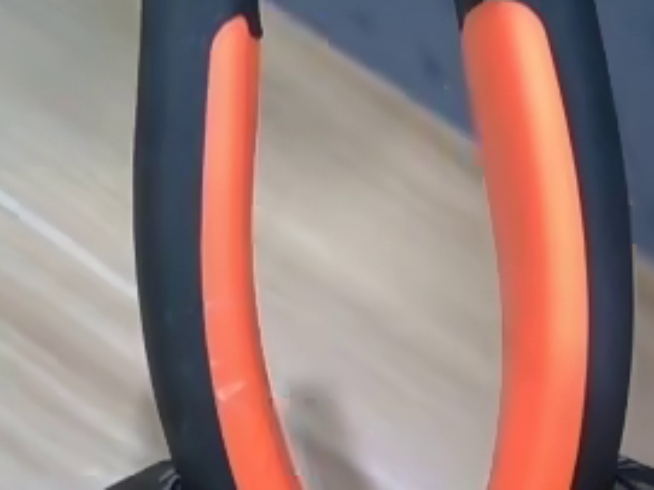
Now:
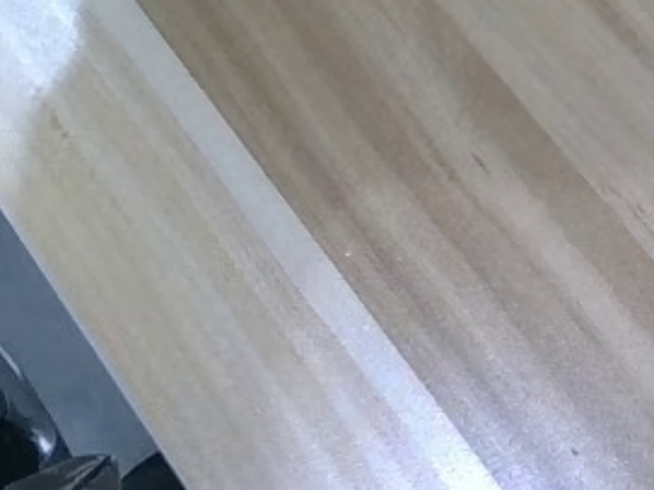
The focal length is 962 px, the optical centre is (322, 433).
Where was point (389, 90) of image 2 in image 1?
out of view
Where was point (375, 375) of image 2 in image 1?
out of view
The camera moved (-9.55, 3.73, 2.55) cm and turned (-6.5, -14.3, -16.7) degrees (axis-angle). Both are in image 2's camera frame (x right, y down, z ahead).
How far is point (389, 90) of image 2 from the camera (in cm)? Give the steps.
Same point in image 1: out of view, so can't triangulate
Estimated depth ≈ 21.4 cm
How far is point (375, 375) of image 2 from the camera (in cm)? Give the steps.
Same point in image 1: out of view, so can't triangulate
Estimated depth ≈ 19.8 cm
